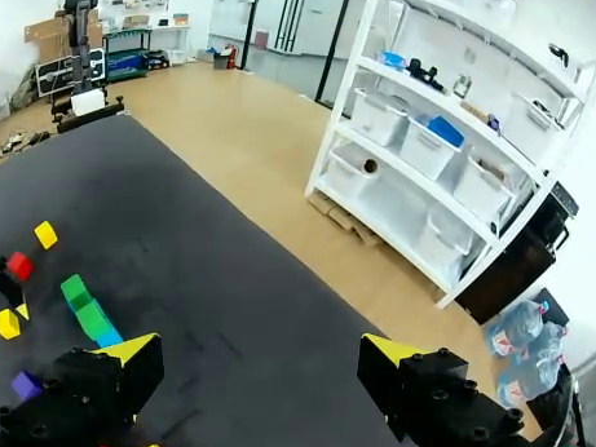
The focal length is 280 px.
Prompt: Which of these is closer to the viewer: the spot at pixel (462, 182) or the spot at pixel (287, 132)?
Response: the spot at pixel (462, 182)

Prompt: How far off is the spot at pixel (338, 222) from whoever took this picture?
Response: 1.69 metres

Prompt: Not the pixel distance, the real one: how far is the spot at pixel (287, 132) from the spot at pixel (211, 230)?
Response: 2.15 metres

